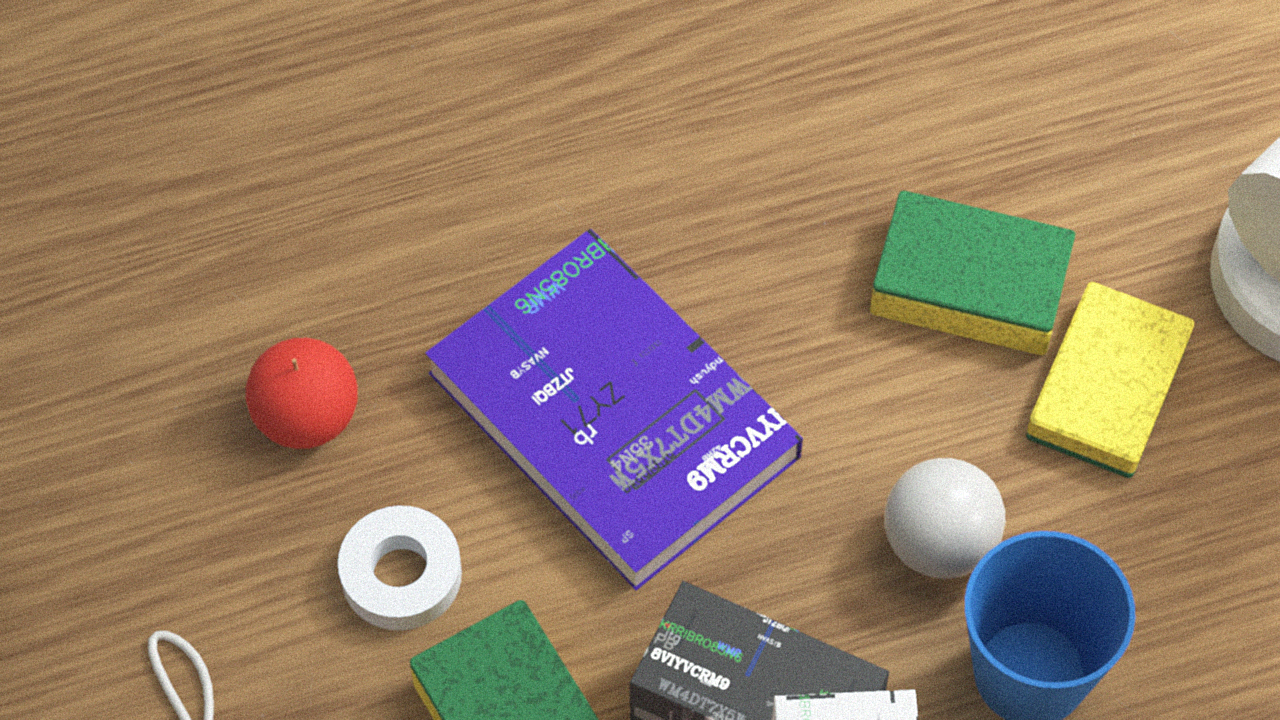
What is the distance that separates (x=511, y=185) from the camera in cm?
179.1

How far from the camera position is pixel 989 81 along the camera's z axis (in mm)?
1824

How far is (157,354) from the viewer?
173.8 cm

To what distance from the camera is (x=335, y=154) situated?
180.2 cm

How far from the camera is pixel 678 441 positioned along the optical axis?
1.681m

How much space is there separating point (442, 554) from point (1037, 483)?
13.42 inches

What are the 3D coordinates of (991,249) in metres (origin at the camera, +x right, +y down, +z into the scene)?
(0.204, -0.064, 1.729)

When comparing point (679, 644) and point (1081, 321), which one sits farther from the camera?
point (1081, 321)

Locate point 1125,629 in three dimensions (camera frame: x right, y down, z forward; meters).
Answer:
(0.255, 0.141, 1.562)

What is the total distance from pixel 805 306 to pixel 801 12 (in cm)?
20.9

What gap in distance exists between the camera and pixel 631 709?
159.7 centimetres

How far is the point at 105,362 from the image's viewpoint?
1.736 metres

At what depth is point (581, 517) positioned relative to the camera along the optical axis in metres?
1.668

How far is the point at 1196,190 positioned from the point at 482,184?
0.429 metres

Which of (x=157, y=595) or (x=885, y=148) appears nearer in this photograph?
(x=157, y=595)

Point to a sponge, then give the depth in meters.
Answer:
(972,272), 1.722 meters

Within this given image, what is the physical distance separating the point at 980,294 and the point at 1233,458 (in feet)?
0.564

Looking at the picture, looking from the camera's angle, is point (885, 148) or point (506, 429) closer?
point (506, 429)

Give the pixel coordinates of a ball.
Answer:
(944, 517)
